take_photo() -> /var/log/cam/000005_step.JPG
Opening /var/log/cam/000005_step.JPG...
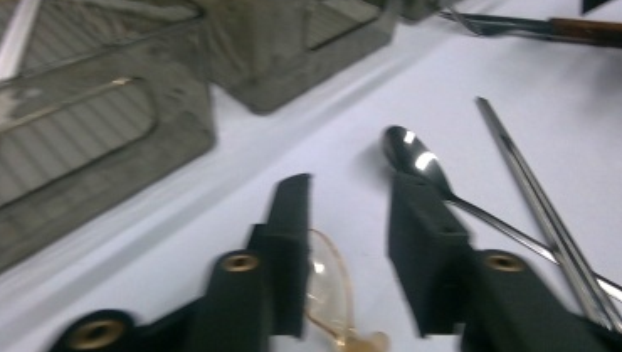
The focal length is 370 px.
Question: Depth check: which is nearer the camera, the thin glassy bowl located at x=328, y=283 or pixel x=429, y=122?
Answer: The thin glassy bowl located at x=328, y=283

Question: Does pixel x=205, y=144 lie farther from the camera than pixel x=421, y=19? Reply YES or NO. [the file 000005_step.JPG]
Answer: NO

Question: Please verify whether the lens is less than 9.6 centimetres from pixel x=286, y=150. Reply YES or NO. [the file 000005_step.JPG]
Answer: NO

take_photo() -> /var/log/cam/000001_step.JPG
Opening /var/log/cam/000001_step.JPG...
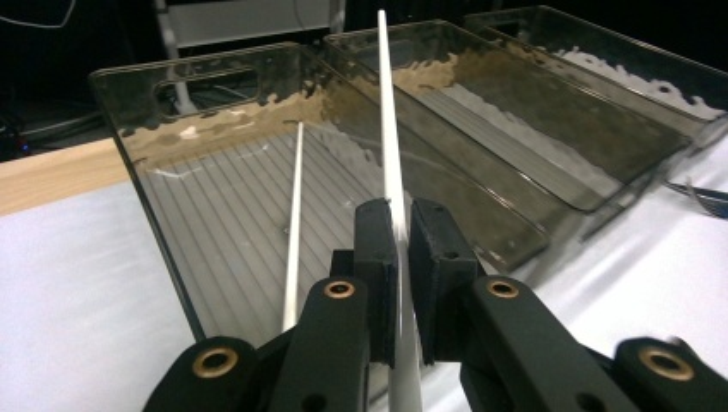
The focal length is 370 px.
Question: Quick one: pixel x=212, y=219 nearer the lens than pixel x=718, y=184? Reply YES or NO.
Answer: YES

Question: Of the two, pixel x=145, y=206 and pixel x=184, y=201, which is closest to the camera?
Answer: Pixel x=145, y=206

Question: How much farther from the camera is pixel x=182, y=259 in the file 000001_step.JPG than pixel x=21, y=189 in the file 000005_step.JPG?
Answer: 5.7 centimetres

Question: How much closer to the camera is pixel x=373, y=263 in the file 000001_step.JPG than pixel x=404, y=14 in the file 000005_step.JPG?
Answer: 24.7 centimetres

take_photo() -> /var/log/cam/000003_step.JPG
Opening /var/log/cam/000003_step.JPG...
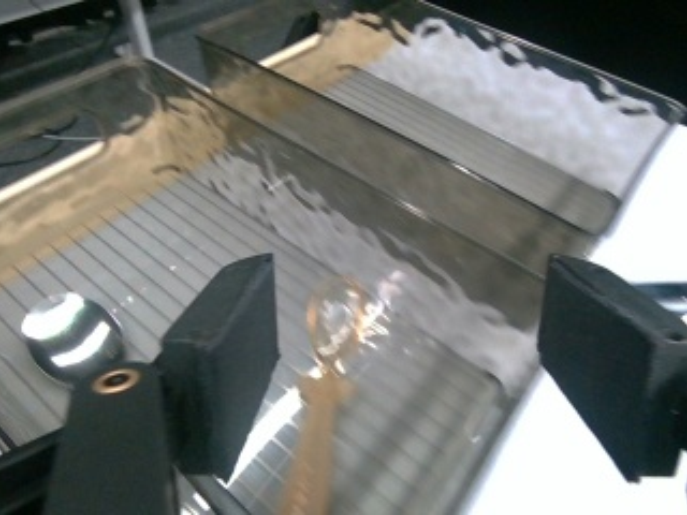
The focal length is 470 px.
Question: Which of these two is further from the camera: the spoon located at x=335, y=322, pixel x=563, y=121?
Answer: Pixel x=563, y=121

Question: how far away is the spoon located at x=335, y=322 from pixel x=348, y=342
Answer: 1.3 centimetres

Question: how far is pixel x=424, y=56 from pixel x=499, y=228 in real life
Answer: 20.5 centimetres

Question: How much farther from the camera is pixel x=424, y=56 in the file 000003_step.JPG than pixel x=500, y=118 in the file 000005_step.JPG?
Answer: 10.6 centimetres

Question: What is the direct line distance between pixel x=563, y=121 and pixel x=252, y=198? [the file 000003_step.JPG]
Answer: 21.8 centimetres

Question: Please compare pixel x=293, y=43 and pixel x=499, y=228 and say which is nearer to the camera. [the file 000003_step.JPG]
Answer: Pixel x=499, y=228

